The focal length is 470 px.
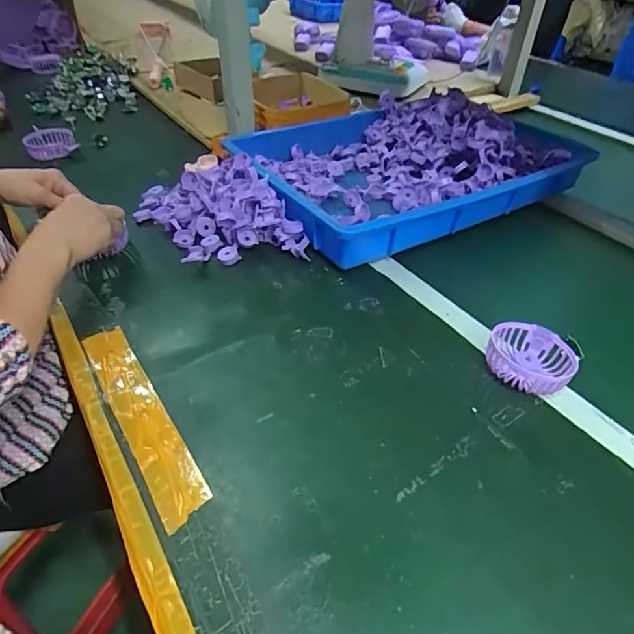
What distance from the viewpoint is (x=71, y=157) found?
887 mm

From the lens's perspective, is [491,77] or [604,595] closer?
[604,595]

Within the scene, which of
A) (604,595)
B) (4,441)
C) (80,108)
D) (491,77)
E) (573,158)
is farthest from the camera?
(491,77)

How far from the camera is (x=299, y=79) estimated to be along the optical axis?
1.071m

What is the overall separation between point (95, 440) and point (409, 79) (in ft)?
3.429

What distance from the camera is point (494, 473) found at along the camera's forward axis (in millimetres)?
425

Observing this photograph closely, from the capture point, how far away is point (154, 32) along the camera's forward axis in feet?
4.635

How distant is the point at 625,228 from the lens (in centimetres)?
72.5

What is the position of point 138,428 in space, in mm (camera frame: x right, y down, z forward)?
(-175, 109, 463)

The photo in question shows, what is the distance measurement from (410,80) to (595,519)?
40.34 inches

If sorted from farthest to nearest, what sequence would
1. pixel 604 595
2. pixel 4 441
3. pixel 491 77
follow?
pixel 491 77, pixel 4 441, pixel 604 595

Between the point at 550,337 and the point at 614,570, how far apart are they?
9.48 inches

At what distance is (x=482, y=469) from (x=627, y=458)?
14.2cm

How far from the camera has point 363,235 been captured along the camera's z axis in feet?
2.004

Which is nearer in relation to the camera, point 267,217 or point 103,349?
point 103,349

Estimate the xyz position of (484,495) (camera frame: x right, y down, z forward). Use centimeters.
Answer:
(14.6, 15.6, 41.0)

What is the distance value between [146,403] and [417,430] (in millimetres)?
275

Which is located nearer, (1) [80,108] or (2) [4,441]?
(2) [4,441]

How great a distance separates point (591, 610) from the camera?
345 millimetres

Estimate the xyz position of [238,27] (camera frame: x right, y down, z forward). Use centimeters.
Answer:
(-15.5, -57.7, 94.1)

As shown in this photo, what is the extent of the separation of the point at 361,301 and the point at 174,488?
308mm

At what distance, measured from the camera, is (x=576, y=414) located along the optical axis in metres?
0.482

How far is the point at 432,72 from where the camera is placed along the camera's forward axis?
1.299 m
